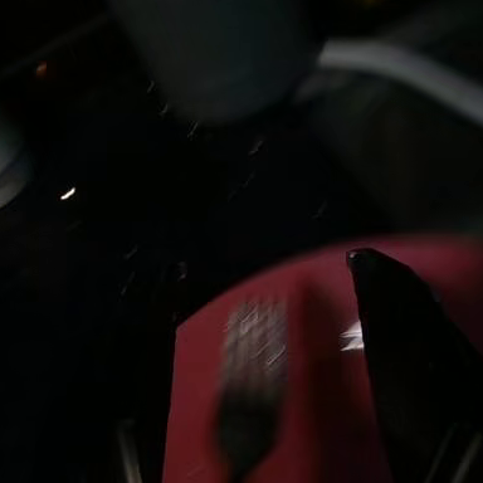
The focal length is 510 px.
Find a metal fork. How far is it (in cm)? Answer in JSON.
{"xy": [254, 352], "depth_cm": 18.5}
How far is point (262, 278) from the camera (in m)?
0.201
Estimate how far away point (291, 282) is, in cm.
19.6
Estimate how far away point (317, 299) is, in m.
0.189
